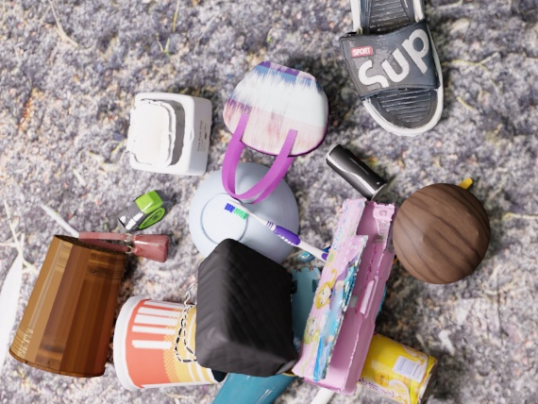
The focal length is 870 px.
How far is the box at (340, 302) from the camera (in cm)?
102.0
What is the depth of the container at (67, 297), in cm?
118.5
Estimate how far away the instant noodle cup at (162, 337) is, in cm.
113.0
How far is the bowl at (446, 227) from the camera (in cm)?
99.9
